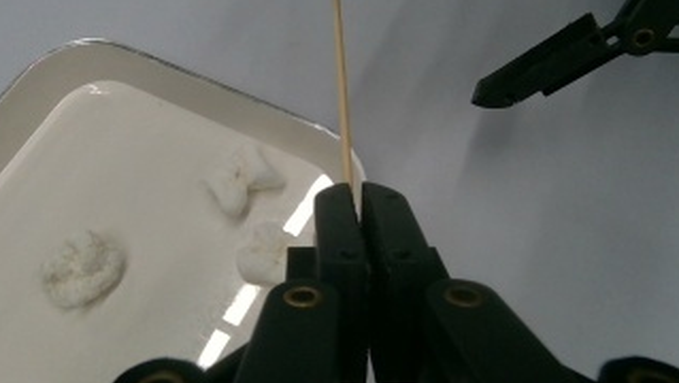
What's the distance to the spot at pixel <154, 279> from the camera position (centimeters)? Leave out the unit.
16.3
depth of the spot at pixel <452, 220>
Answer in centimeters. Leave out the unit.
17.7
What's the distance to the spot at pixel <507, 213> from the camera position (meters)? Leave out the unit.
0.178
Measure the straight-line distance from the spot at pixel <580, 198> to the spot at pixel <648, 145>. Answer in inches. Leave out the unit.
1.5
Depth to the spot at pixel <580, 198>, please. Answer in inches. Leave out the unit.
7.1
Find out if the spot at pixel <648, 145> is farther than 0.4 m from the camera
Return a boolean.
False
